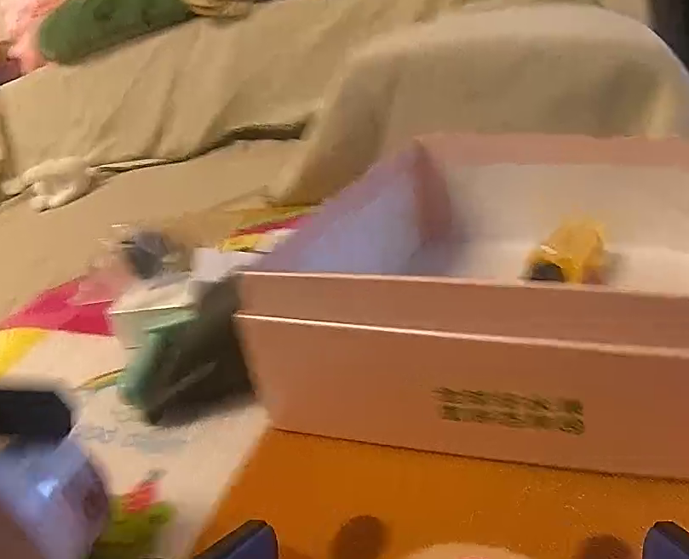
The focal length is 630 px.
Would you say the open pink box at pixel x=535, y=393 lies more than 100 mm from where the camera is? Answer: Yes.
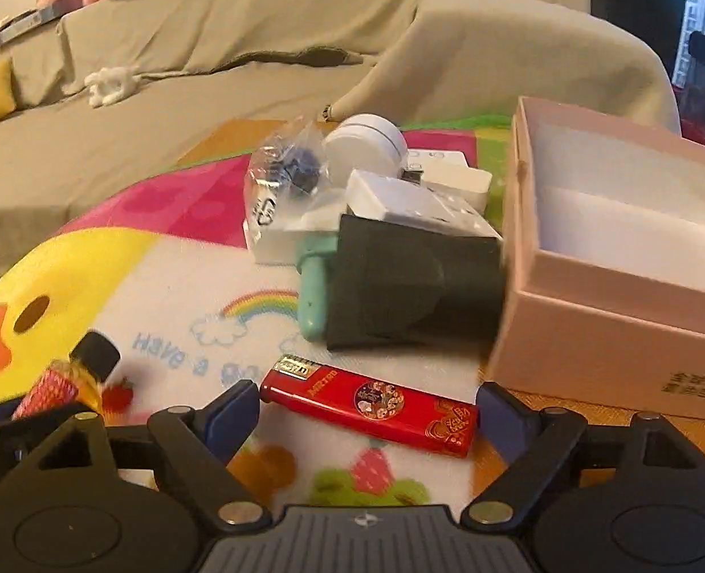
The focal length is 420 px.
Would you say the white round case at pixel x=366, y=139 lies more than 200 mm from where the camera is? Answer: Yes.
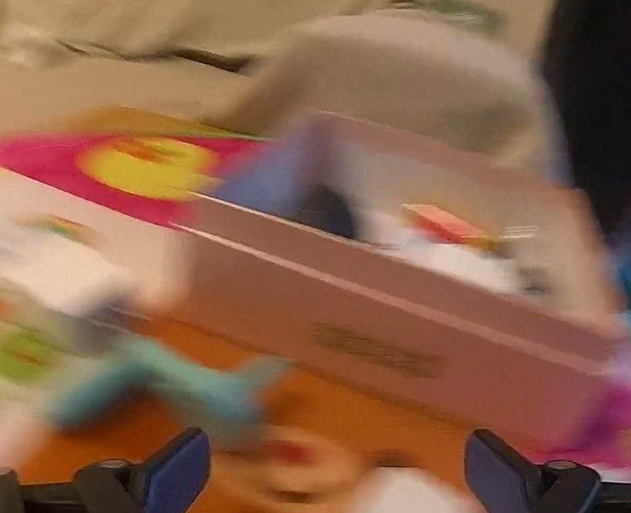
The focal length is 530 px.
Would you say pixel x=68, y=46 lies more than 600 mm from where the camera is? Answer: Yes.
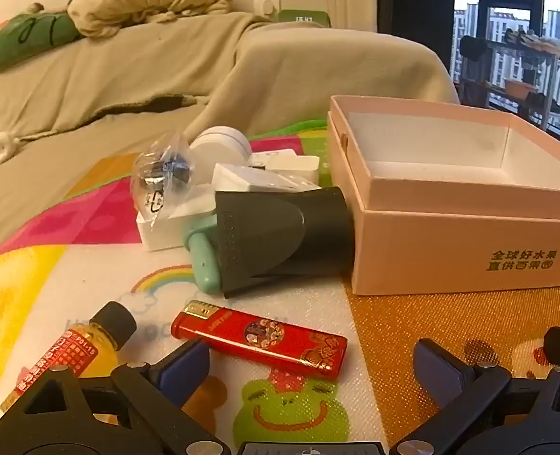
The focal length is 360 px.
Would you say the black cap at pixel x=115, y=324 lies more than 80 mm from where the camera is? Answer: Yes.
